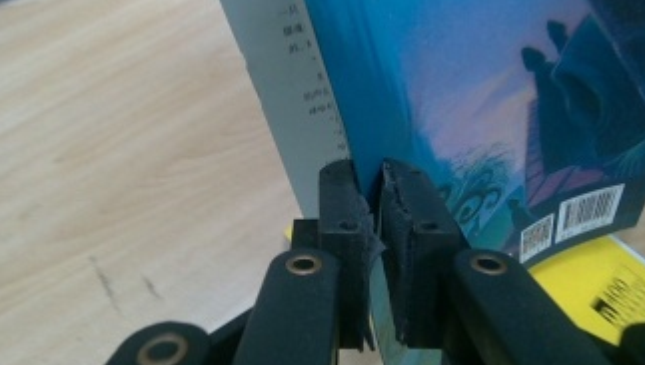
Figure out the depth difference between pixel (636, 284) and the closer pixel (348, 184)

Approx. 5.8 inches

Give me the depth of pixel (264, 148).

Approx. 11.8 inches

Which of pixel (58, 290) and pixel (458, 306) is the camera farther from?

Pixel (58, 290)

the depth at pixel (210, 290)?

Approx. 10.0 inches

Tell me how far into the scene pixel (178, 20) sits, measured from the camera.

Approx. 14.2 inches

